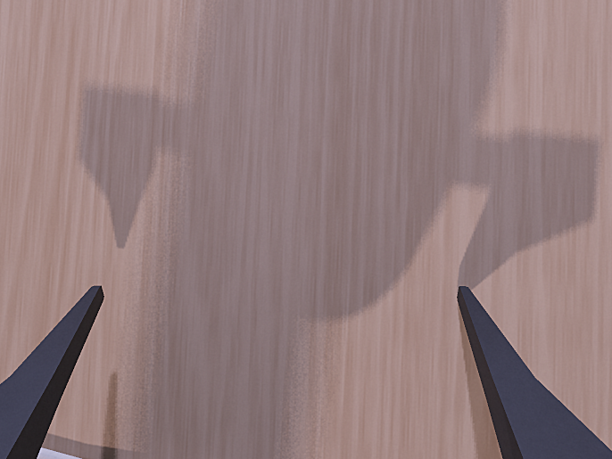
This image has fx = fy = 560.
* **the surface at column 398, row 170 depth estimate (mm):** 172
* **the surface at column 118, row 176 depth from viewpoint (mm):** 182
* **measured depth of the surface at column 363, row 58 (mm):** 176
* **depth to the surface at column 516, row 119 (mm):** 169
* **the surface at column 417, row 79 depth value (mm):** 173
